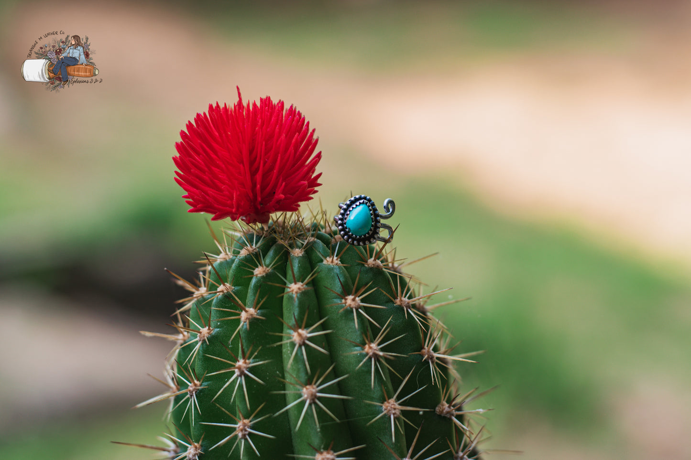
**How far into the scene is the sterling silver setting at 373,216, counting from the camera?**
about 20.9 cm

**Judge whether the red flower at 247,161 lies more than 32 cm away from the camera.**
no

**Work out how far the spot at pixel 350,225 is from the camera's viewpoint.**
about 20.6 cm

